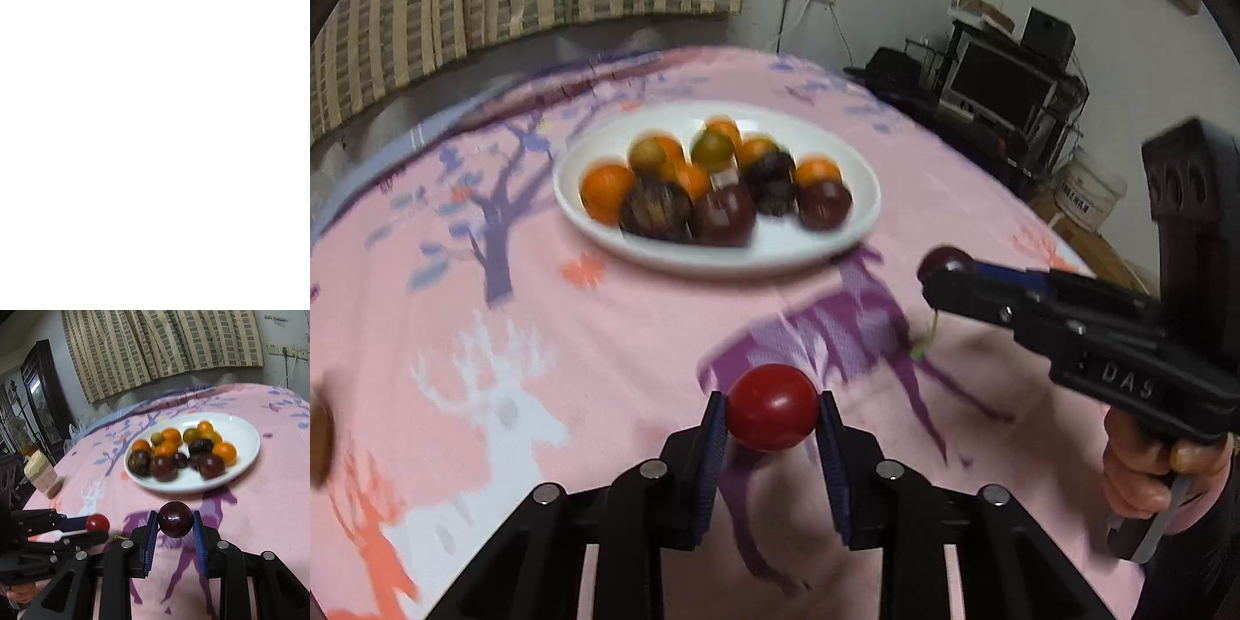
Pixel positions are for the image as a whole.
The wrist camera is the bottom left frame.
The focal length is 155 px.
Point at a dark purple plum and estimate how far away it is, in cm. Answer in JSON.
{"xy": [175, 519], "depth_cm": 11.2}
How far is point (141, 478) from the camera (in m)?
0.257
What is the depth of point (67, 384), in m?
1.070
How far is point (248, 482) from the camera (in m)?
0.207
